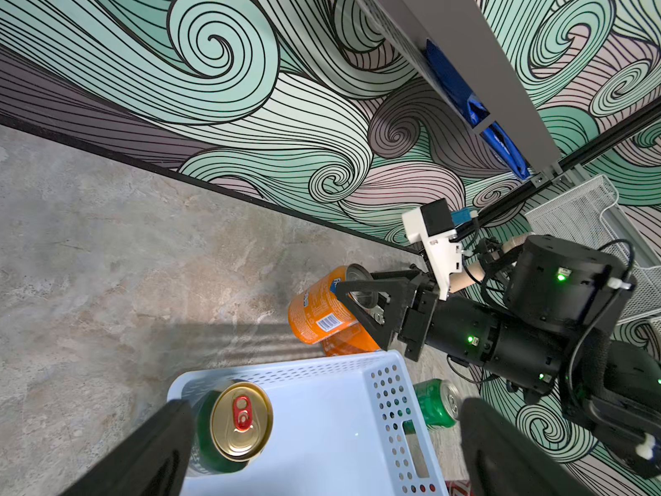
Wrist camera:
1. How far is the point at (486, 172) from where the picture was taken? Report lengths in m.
0.701 meters.
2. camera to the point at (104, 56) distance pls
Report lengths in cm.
33.1 centimeters.
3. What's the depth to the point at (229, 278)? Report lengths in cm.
41.5 centimeters.
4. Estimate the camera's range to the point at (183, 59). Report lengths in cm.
35.4 centimeters.
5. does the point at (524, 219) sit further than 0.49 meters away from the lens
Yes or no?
Yes.
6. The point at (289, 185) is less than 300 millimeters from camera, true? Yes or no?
No.
